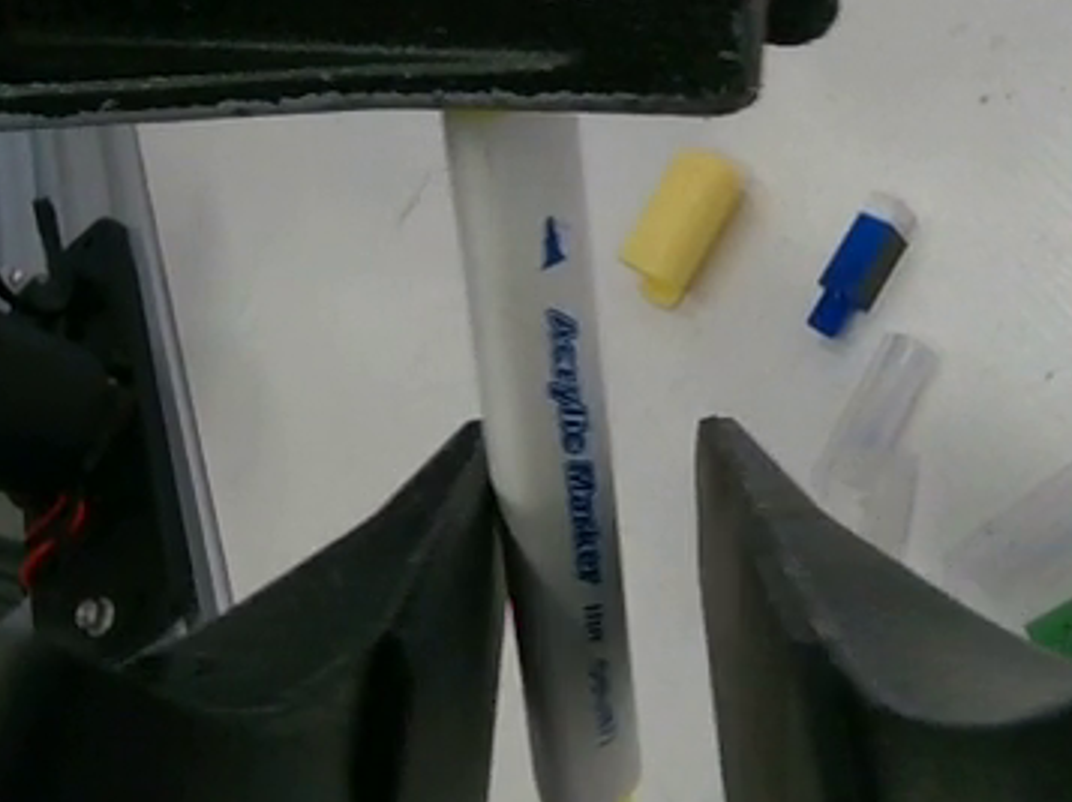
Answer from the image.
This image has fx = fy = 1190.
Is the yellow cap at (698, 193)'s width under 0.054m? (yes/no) yes
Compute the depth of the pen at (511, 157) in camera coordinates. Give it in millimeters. 100mm
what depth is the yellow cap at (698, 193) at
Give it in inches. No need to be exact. 13in
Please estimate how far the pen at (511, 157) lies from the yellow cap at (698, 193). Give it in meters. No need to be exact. 0.24m
